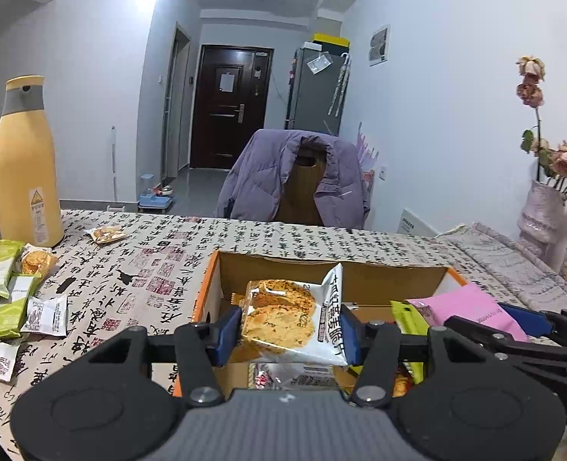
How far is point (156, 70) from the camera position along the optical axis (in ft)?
7.794

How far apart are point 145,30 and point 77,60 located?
74.8 cm

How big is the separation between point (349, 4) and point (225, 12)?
1.972 m

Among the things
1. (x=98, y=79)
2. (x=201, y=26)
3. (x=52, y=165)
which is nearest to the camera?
(x=52, y=165)

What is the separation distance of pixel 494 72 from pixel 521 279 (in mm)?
858

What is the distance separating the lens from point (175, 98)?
3.344m

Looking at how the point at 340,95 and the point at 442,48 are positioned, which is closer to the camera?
the point at 442,48

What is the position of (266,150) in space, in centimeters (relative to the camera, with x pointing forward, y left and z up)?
(111.2, 6.8, 32.1)

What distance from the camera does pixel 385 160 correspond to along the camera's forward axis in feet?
5.995

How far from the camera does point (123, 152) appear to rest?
7.467 ft

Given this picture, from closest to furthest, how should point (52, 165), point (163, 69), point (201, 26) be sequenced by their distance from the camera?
point (52, 165)
point (163, 69)
point (201, 26)

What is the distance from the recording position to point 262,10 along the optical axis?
131.43 inches

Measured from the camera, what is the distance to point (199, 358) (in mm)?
75

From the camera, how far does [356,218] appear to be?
1.180 metres

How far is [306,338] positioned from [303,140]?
1.047m

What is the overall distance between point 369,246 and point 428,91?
1237 mm

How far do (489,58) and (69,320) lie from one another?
4.852ft

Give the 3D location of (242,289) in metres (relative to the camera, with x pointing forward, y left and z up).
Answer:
(0.345, 0.051, -0.072)

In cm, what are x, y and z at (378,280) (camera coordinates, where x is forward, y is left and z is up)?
(35.7, -12.5, -6.5)

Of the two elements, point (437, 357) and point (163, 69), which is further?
point (163, 69)

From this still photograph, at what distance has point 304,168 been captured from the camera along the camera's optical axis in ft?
3.756

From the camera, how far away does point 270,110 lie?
433.2cm

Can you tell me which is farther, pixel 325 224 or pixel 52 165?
pixel 325 224
